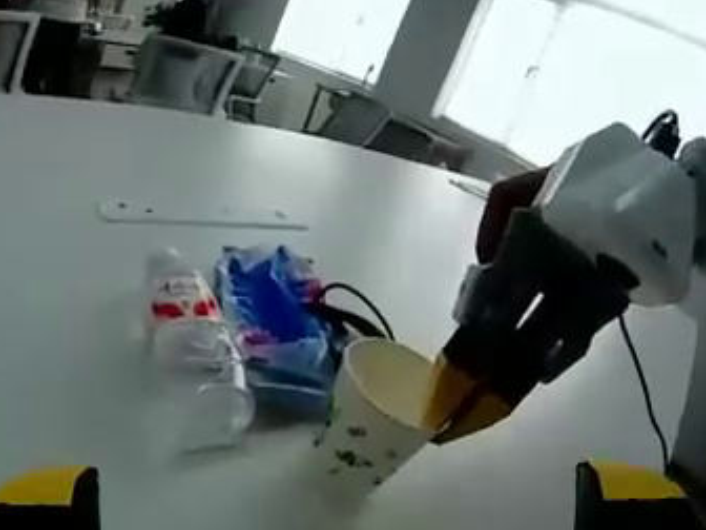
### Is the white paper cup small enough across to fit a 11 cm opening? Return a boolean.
true

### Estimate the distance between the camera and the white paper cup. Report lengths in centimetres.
22.1

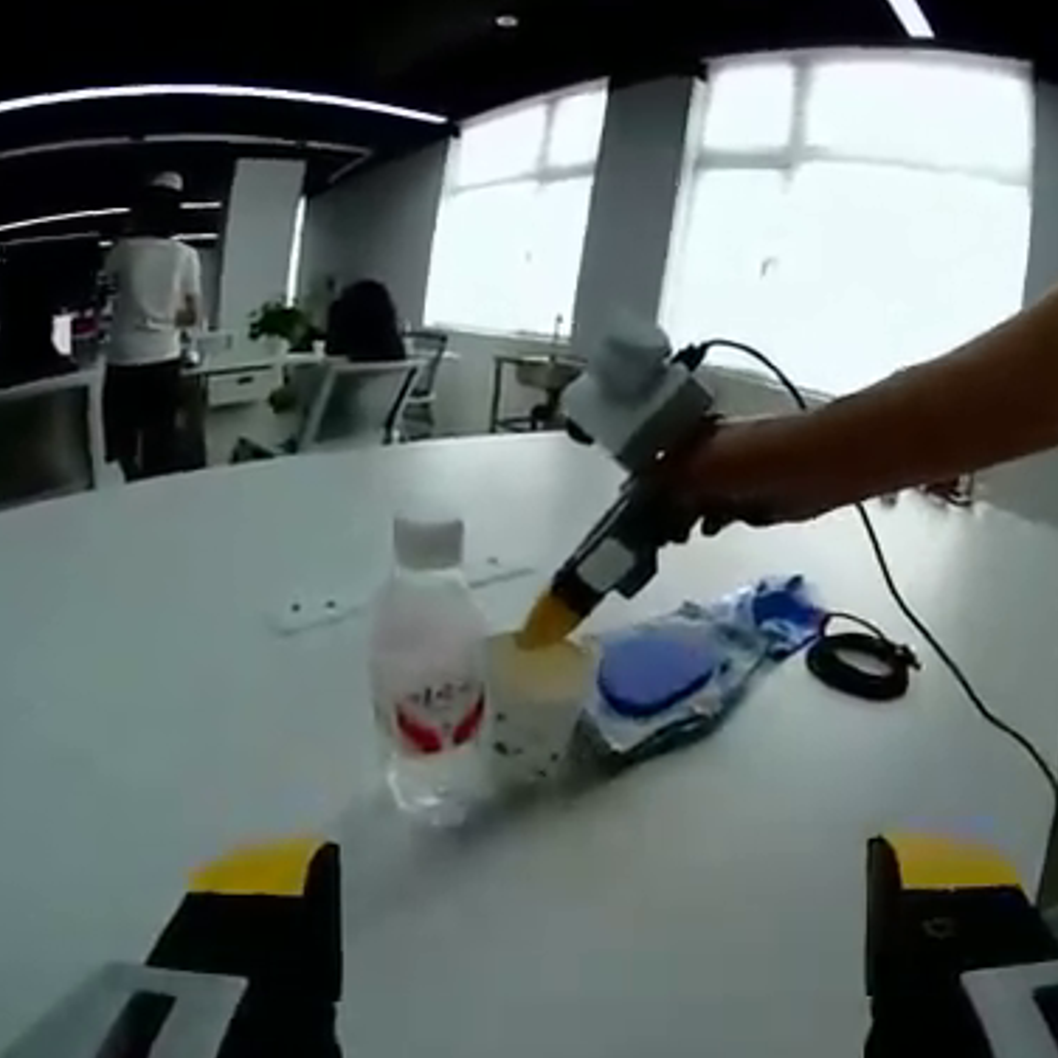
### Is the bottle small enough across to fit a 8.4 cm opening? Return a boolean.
true

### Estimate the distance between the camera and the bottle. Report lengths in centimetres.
26.1

